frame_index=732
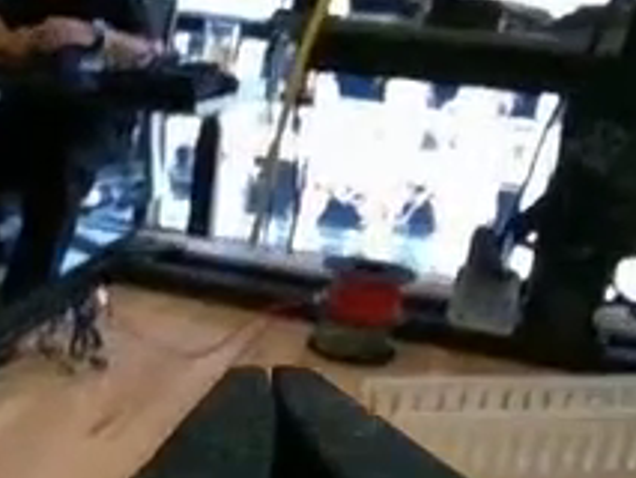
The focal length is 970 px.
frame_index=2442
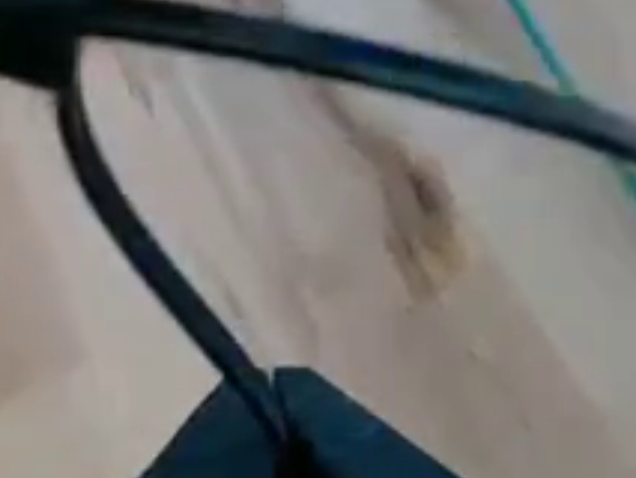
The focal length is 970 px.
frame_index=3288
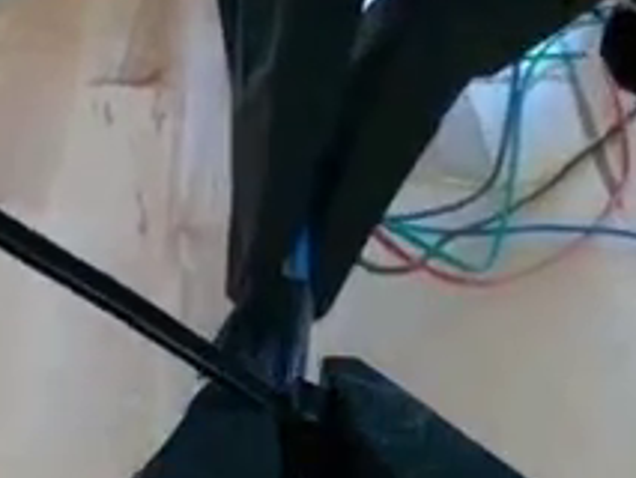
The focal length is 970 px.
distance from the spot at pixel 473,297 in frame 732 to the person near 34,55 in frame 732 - 183.1 centimetres
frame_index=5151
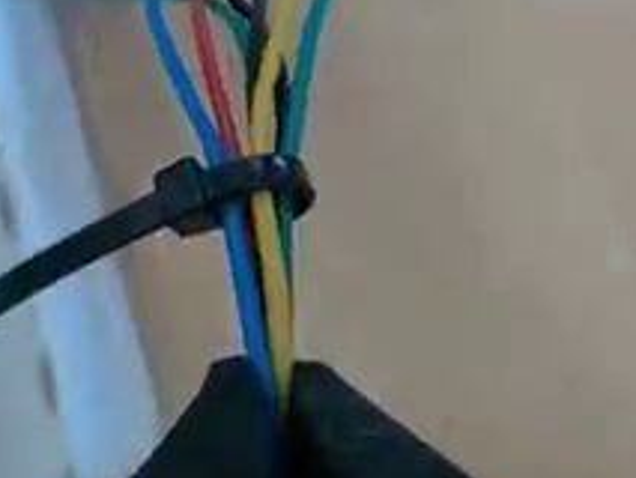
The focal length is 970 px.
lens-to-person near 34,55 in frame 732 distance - 236.1 centimetres
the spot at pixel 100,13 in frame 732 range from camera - 268.6 centimetres
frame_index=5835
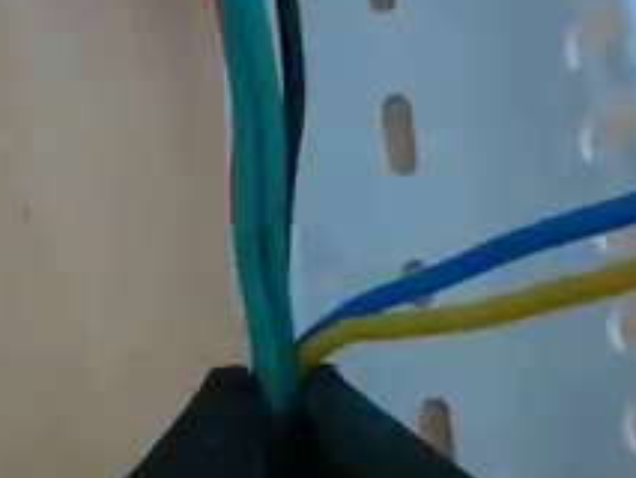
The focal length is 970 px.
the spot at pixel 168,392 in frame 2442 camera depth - 20.2 centimetres
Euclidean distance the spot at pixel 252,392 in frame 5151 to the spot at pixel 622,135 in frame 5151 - 16.2 centimetres
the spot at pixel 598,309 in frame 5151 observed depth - 22.6 centimetres
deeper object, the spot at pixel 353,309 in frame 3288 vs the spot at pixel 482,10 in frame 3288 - the spot at pixel 353,309 in frame 3288
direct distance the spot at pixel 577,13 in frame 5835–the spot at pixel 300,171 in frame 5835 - 5.0 centimetres
